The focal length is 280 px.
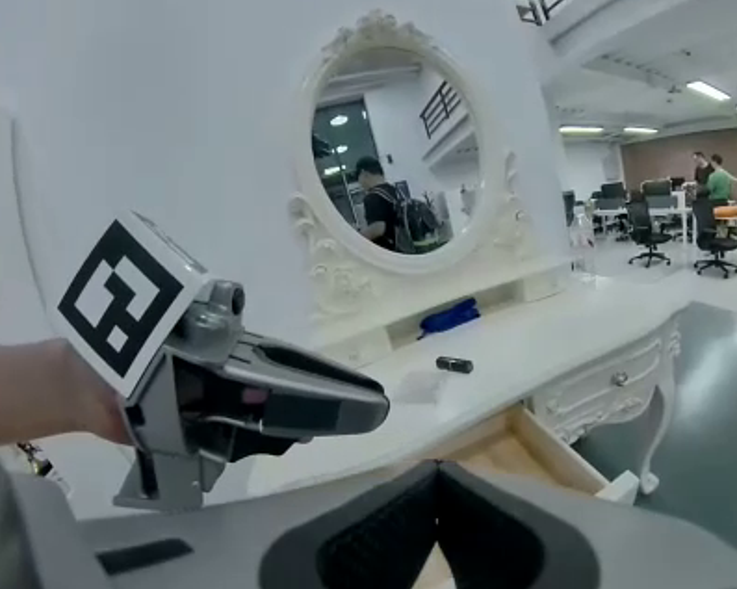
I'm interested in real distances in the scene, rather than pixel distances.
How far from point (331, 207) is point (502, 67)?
67.2 cm

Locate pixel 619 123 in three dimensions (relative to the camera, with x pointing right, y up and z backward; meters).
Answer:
(4.462, 3.482, -3.571)

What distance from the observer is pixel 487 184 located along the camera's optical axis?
726 mm

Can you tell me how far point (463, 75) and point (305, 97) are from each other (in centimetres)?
42.1

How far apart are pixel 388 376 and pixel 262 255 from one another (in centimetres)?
42.9

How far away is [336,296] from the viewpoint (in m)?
0.735

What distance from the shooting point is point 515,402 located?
0.385m

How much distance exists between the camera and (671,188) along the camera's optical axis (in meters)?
2.942

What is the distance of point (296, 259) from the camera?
2.368ft

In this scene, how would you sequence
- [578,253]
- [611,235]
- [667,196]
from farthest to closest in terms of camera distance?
1. [611,235]
2. [667,196]
3. [578,253]

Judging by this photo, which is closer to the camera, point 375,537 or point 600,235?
point 375,537

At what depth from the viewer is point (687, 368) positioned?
0.905 meters

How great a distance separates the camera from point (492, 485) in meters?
0.070

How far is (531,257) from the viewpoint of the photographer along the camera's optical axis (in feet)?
2.471

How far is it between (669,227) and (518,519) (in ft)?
19.375

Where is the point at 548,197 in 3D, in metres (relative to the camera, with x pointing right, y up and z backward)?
(0.556, 0.327, -0.758)

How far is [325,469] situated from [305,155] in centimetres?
66.6

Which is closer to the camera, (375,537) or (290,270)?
(375,537)

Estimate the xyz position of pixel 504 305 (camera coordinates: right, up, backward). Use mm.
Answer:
(372, -26, -712)

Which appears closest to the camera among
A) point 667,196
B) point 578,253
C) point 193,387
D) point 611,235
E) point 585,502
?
point 585,502

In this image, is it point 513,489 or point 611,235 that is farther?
point 611,235

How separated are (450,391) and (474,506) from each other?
40.1cm

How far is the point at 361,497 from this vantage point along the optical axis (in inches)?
2.88
